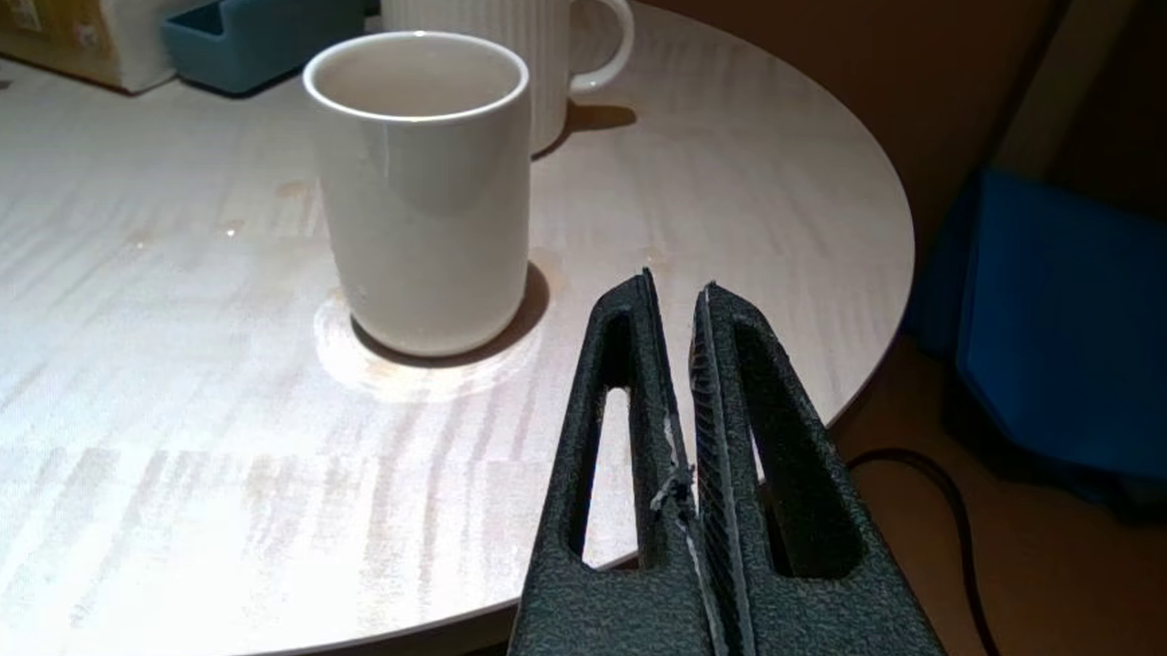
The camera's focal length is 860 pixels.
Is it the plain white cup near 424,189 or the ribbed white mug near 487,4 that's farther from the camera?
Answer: the ribbed white mug
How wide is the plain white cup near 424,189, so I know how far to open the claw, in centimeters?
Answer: About 6.8 cm, judging by the image.
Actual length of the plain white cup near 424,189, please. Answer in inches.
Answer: About 4.5 in.
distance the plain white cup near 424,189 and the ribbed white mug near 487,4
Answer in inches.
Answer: Close to 6.2 in.
